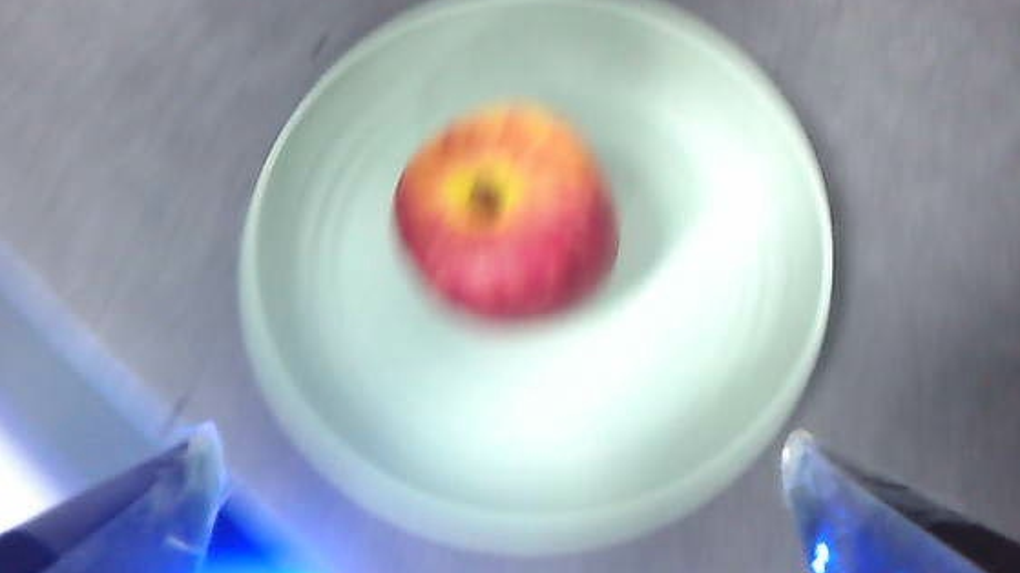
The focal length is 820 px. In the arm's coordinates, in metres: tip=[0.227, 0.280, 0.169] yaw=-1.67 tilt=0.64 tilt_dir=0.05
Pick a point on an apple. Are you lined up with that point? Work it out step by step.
Apple: at (504, 214)
Where the gripper would land if lowered vertically: (549, 485)
Gap right in the picture: about -0.010 m
Gap up in the picture: about 0.074 m
Picture right, in the arm's axes = (cos(yaw), sin(yaw)) = (cos(-1.67), sin(-1.67)) = (-0.099, -0.995)
Picture up, in the arm's axes = (-sin(yaw), cos(yaw)) = (0.995, -0.099)
Move = gap right * picture right + gap up * picture up = -0.010 * (-0.099, -0.995) + 0.074 * (0.995, -0.099) = (0.075, 0.003) m
Goal = tip + move = (0.227, 0.280) + (0.075, 0.003) = (0.302, 0.283) m
Length of the move = sqrt(0.075^2 + 0.003^2) = 0.075 m
Lined up (within 0.02 m)? 0.075 >= 0.02, so no
